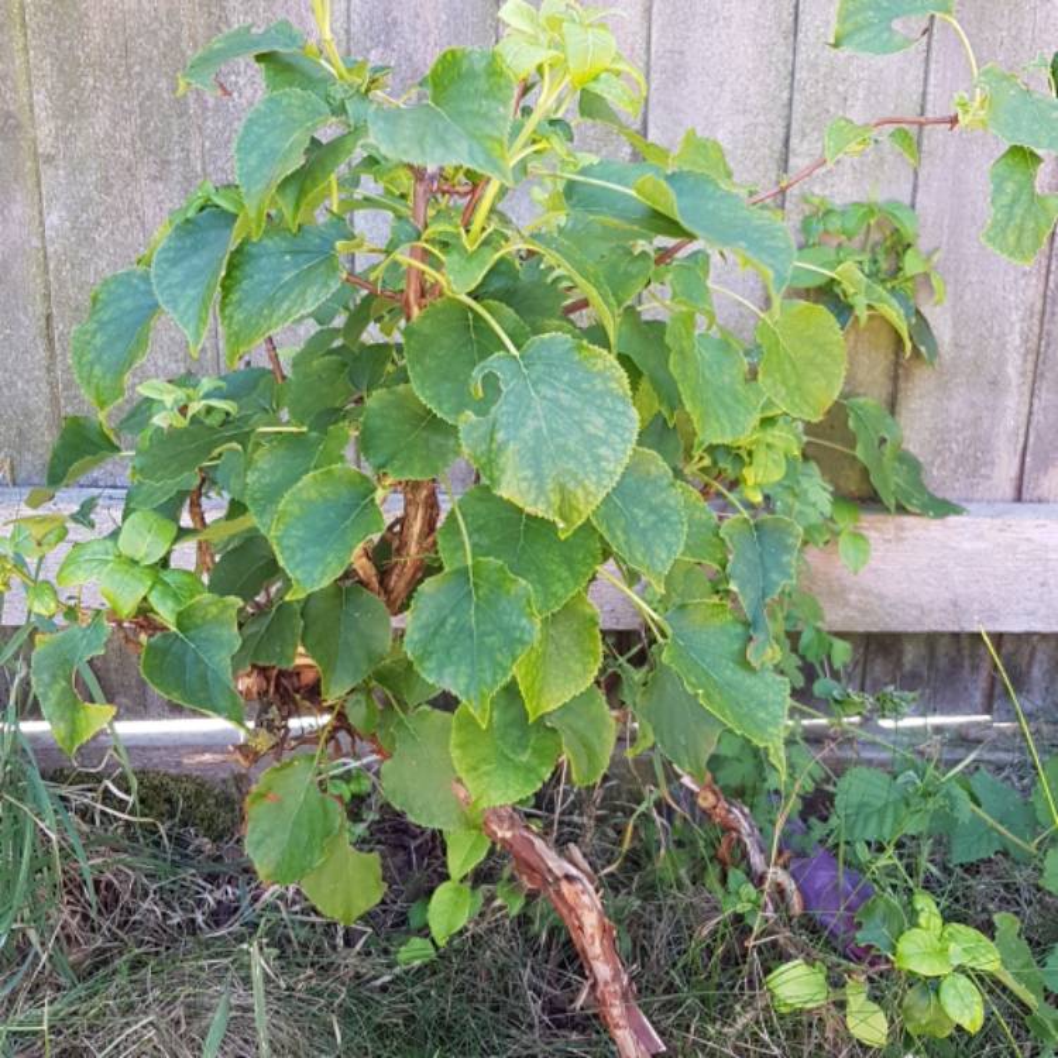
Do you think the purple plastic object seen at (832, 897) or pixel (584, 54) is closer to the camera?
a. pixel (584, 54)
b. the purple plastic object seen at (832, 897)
a
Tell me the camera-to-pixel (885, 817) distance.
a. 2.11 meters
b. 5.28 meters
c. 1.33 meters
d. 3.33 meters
c
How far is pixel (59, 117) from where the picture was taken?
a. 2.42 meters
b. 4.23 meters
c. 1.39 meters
c
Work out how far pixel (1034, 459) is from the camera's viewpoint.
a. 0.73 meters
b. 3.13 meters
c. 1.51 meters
c
